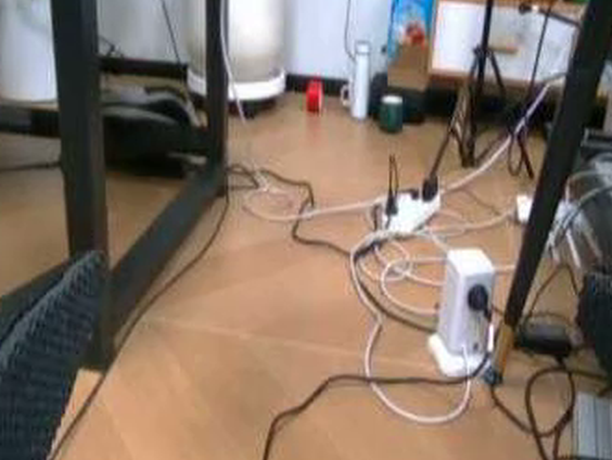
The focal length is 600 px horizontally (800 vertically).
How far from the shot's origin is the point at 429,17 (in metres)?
2.294

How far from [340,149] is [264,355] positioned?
3.514ft

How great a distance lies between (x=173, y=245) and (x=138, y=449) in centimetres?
50.3

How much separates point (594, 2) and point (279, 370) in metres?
0.659

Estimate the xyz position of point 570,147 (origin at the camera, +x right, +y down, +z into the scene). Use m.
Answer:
(0.394, -0.091, 0.903)

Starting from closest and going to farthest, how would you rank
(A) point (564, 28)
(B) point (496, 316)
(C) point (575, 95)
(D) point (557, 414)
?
1. (C) point (575, 95)
2. (D) point (557, 414)
3. (B) point (496, 316)
4. (A) point (564, 28)

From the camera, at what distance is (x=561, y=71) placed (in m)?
2.150

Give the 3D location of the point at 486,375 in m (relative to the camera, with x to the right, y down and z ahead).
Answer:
(0.331, 0.199, 1.090)

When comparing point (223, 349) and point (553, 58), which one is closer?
point (223, 349)

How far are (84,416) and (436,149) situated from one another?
60.55 inches

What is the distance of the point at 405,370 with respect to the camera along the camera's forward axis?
3.617 feet

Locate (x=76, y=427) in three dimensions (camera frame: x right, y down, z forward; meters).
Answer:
(-0.358, 0.232, 0.923)

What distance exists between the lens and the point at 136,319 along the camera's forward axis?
3.863 feet

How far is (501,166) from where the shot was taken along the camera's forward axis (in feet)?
6.664

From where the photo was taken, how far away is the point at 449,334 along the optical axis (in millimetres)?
1098

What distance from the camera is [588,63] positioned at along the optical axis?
85.9 cm

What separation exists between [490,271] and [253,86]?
139.6 centimetres

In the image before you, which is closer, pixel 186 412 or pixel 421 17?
pixel 186 412

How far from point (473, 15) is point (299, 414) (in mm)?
1546

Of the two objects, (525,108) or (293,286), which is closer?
(293,286)

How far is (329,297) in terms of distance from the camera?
129.0 centimetres

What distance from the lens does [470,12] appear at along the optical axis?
7.065 feet

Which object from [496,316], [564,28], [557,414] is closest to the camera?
[557,414]
